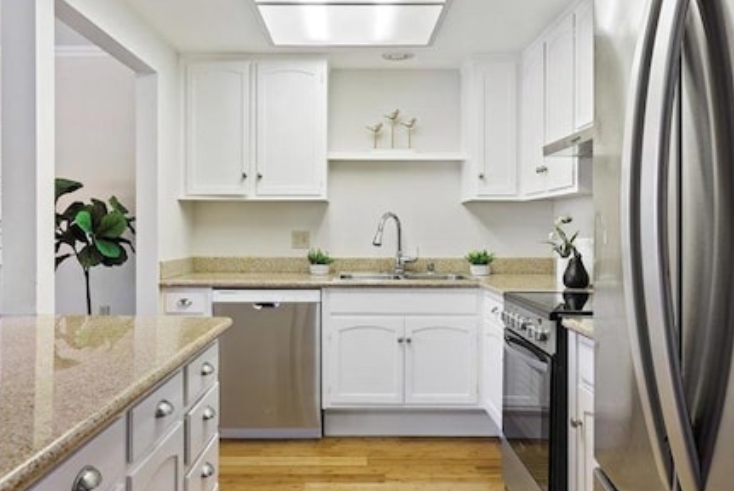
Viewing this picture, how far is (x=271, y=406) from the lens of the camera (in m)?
3.64

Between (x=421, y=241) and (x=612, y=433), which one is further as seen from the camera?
(x=421, y=241)

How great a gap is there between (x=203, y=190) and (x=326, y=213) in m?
0.81

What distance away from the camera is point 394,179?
13.9 feet

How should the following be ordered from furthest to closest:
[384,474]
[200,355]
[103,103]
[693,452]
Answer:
[103,103], [384,474], [200,355], [693,452]

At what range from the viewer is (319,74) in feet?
12.8

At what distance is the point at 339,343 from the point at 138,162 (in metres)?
1.52

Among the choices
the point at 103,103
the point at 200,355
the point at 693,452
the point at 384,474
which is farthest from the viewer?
the point at 103,103

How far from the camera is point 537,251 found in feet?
13.7

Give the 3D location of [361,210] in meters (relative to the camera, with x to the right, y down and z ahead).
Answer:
(-0.03, -0.24, 4.26)

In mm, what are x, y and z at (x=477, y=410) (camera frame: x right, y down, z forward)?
(654, 963, 3664)

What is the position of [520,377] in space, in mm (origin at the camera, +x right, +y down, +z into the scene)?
(631, 541, 2545)

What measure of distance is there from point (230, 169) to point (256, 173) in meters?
0.16

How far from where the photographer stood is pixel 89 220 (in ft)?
11.5

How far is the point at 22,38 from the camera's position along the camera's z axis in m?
2.28

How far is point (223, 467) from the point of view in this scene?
3.27 metres

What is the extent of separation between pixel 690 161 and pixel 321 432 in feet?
10.7

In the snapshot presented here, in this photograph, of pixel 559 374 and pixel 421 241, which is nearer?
pixel 559 374

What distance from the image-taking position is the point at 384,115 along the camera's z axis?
4.23 meters

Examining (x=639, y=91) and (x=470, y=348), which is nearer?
(x=639, y=91)

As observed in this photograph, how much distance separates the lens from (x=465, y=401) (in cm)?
362

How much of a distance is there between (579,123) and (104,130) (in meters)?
3.04

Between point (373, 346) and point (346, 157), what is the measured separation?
1211 mm
